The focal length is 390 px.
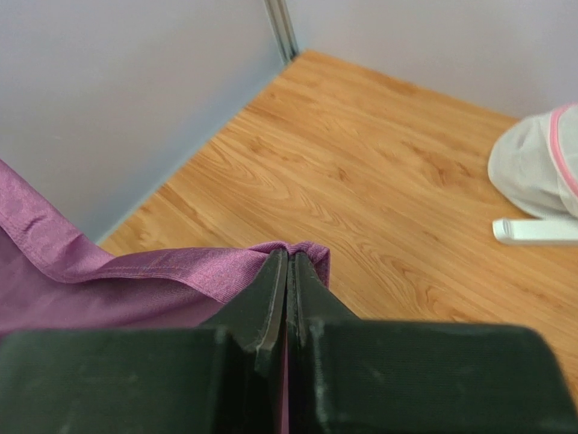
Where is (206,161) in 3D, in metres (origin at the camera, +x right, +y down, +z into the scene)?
(-0.164, -0.109, 0.767)

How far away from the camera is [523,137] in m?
0.522

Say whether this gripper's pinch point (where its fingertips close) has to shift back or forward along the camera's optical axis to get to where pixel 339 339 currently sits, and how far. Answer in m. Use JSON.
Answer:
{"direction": "back", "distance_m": 0.116}

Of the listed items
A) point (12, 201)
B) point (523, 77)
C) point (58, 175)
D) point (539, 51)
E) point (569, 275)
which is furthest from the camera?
point (58, 175)

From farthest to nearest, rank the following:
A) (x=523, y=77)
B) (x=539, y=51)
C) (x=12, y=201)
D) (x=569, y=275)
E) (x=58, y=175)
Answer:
1. (x=58, y=175)
2. (x=523, y=77)
3. (x=539, y=51)
4. (x=569, y=275)
5. (x=12, y=201)

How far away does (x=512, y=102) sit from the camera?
618 mm

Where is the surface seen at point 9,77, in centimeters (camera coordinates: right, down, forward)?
(-40.5, -20.2, 55.2)

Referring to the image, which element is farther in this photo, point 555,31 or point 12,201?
point 555,31

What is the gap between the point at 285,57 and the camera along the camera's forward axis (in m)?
0.916

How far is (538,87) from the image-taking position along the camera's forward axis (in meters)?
0.569

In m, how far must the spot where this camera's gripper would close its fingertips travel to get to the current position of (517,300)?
0.457

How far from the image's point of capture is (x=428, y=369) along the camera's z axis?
3.2 cm

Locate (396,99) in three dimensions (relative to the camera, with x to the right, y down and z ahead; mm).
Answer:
(201, -220, 724)

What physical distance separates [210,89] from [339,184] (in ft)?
1.197

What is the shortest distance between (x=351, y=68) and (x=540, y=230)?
48.2 centimetres

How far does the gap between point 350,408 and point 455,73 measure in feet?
2.381

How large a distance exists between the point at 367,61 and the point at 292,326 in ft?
2.588

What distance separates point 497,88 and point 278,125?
0.386 metres

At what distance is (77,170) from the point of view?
2.253 ft

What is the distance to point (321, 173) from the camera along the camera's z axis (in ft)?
2.225

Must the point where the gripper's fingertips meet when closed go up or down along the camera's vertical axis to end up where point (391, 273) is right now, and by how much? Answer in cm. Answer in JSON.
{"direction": "down", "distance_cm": 6.4}

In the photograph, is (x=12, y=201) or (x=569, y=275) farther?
(x=569, y=275)

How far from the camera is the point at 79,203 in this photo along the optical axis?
0.719 meters

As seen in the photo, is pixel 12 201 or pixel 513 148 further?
pixel 513 148

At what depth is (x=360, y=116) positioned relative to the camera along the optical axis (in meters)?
0.724

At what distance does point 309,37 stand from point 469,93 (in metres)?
0.368

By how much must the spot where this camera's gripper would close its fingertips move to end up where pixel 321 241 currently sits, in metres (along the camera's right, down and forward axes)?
(0.053, 0.021, 0.457)
